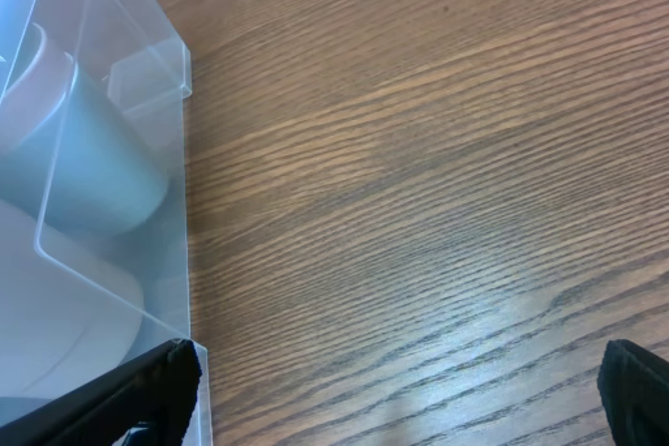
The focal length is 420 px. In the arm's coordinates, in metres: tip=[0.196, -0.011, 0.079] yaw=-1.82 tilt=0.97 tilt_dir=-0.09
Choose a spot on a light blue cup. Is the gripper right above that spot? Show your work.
Light blue cup: pixel (107, 179)
Where the gripper would land: (444, 405)
Error right in the image ≈ -0.151 m
Error up in the image ≈ 0.096 m
Image right, in the arm's axes = (cos(yaw), sin(yaw)) = (cos(-1.82), sin(-1.82)) = (-0.247, -0.969)
Image up, in the arm's axes = (-sin(yaw), cos(yaw)) = (0.969, -0.247)
Move = error right × image right + error up × image up = -0.151 × (-0.247, -0.969) + 0.096 × (0.969, -0.247) = (0.130, 0.123) m
New position = tip + move = (0.196, -0.011) + (0.130, 0.123) = (0.326, 0.112) m
Distance to move = √(0.130² + 0.123²) = 0.179 m
Lined up (within 0.02 m)? 0.179 ≥ 0.02, so no
